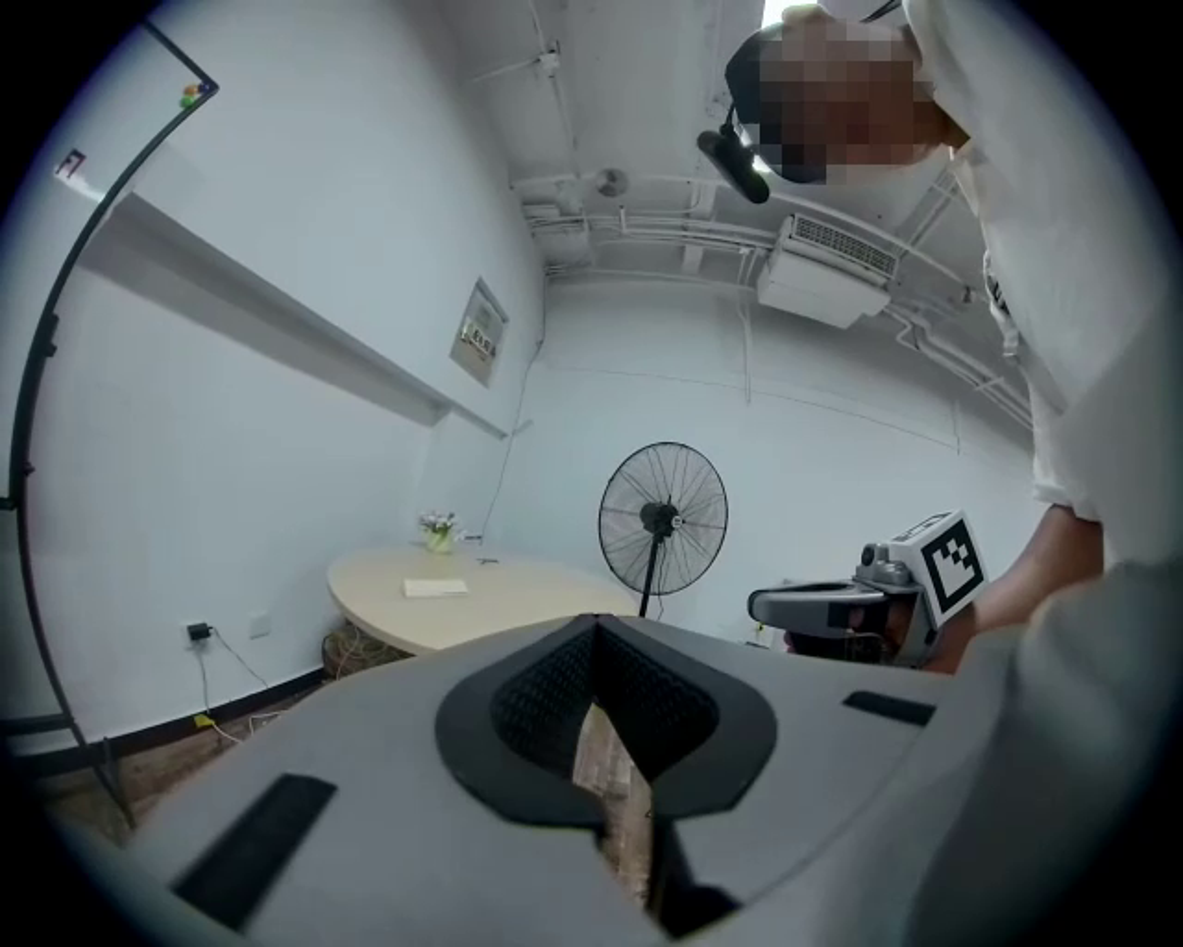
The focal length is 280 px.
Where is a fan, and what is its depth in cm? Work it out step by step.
Pixel: (662, 507)
Endpoints: (604, 556), (720, 482)
Size in pixels = sqrt((720 - 604)^2 + (556 - 482)^2) = 138 px
True size ≈ 70.3 cm
Depth = focal length * true size / size in pixels = 280 * 70.3 / 138 = 142.6 cm
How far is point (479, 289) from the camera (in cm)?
145.6
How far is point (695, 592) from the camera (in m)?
1.846
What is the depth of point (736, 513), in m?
1.890
